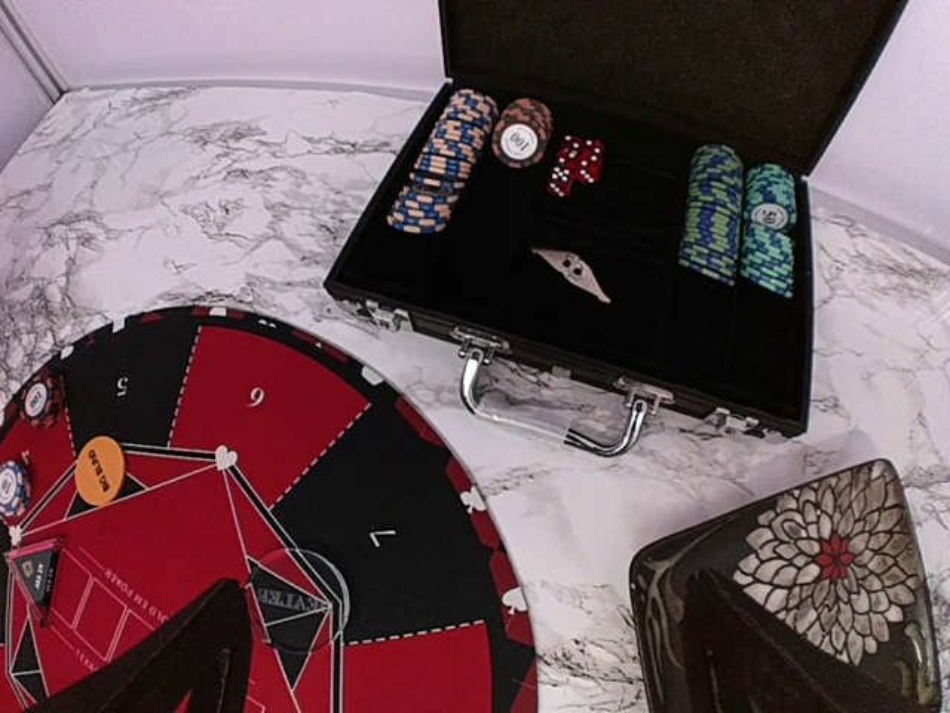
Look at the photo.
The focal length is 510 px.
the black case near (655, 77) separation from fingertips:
35.7 cm
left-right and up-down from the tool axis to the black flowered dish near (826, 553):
21.4 cm to the right and 12.1 cm down
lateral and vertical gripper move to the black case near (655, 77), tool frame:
13.8 cm to the right and 12.7 cm up
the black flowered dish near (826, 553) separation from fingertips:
26.4 cm
